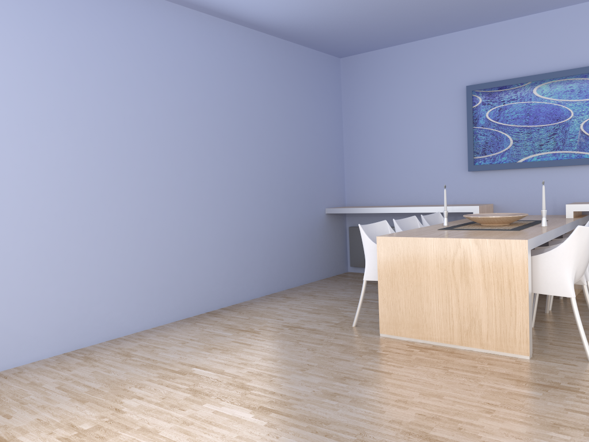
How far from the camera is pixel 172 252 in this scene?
431 centimetres

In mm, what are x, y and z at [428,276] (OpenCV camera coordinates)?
(895, 370, 3398)

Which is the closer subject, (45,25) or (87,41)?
(45,25)

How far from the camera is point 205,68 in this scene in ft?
15.1

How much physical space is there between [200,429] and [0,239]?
190 centimetres

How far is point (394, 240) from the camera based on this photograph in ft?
11.6

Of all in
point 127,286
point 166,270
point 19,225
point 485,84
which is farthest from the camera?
point 485,84

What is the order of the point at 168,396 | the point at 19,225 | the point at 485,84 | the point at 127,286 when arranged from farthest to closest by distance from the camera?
the point at 485,84
the point at 127,286
the point at 19,225
the point at 168,396

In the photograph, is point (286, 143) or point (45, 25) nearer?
point (45, 25)

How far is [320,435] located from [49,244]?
7.62 ft

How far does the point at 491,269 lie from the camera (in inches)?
124

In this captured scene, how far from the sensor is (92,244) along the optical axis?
12.3ft

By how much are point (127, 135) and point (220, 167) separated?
101 centimetres

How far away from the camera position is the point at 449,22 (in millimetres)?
5168

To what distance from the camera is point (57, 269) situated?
3.53 metres

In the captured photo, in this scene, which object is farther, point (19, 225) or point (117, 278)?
point (117, 278)

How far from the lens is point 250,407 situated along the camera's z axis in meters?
2.53

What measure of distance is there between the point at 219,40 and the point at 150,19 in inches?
30.1

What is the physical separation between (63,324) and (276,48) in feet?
11.3

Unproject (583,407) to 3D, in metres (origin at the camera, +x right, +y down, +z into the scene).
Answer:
(1.35, 0.87, 2.38)

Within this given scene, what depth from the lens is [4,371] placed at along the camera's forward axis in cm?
324

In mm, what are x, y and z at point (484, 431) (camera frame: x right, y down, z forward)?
(814, 903, 2185)

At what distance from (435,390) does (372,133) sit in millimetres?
4049
